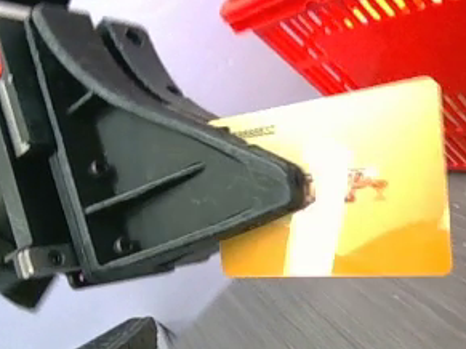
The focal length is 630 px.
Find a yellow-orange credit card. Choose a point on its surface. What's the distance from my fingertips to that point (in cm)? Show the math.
Where the fingertips would meet: pixel (312, 341), depth ≈ 14.9 cm
Yellow-orange credit card: pixel (365, 144), depth ≈ 18.0 cm
Forward = object depth - fingertip depth = 18.0 - 14.9 = 3.1 cm
Right of the fingertips ≈ 1.5 cm
Down from the fingertips ≈ -5.2 cm
Straight-line distance = √(forward² + right² + down²) = √(3.1² + 1.5² + (-5.2)²) = 6.2 cm
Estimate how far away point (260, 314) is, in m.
0.66
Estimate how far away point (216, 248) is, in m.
0.23
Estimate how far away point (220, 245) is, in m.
0.21
